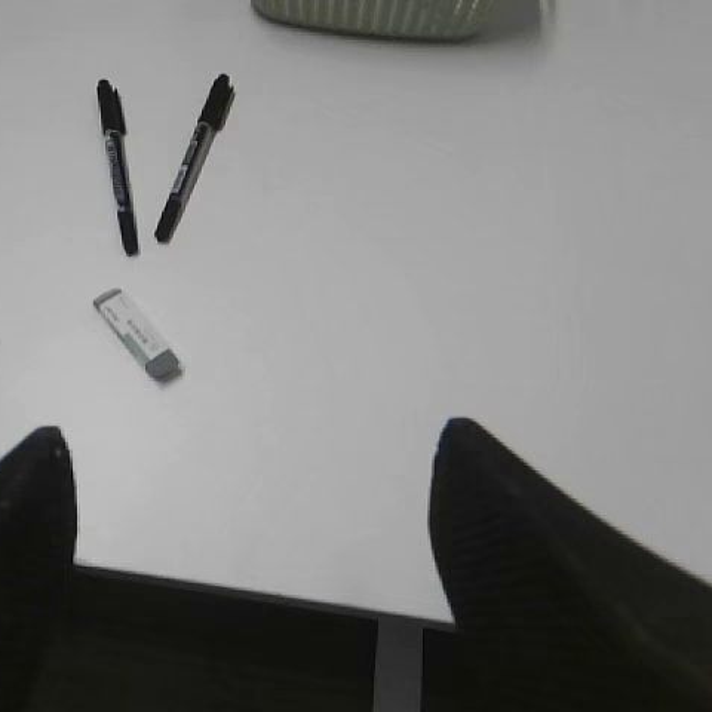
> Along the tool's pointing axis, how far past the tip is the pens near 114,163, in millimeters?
334 mm along the approach axis.
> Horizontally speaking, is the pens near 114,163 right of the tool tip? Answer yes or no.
No.
